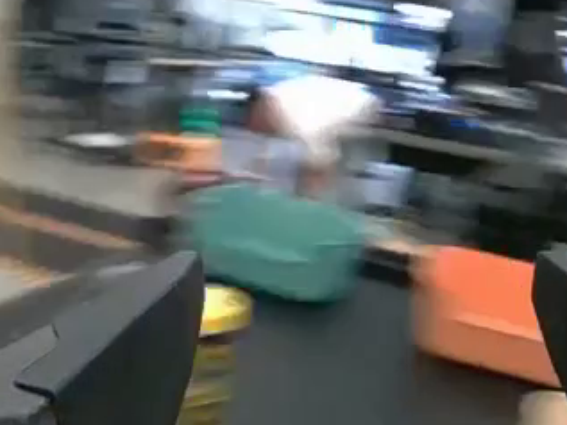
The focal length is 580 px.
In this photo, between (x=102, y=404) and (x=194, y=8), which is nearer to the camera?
(x=102, y=404)

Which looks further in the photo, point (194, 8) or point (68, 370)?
point (194, 8)

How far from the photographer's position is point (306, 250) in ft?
2.533

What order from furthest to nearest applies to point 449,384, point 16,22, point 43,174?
point 16,22 → point 43,174 → point 449,384

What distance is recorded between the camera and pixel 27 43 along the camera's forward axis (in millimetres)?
4396

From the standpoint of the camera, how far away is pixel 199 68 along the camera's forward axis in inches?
175.42

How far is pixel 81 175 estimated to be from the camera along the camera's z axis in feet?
13.076

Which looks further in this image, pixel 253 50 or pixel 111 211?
pixel 253 50

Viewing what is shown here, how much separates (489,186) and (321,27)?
3.678 m

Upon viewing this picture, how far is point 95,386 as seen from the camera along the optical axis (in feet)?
0.221

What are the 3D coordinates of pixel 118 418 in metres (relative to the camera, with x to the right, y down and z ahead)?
(-0.020, 0.025, 0.073)

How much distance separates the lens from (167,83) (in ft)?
14.817

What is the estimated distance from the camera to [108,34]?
169.19 inches

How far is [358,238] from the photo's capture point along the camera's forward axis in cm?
67.9

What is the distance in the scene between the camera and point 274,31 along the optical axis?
14.109ft

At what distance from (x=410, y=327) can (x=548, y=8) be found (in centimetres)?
35.7

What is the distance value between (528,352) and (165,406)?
1.746ft

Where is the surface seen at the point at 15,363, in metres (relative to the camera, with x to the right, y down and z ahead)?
(-0.030, 0.017, 0.067)

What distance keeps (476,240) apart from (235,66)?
3.898 metres

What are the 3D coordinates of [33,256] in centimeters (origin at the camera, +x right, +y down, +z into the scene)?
(-113.4, 19.6, 269.8)

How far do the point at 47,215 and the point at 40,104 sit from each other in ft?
5.531

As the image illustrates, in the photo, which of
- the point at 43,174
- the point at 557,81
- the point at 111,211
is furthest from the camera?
the point at 43,174

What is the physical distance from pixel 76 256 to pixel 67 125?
208.7 cm
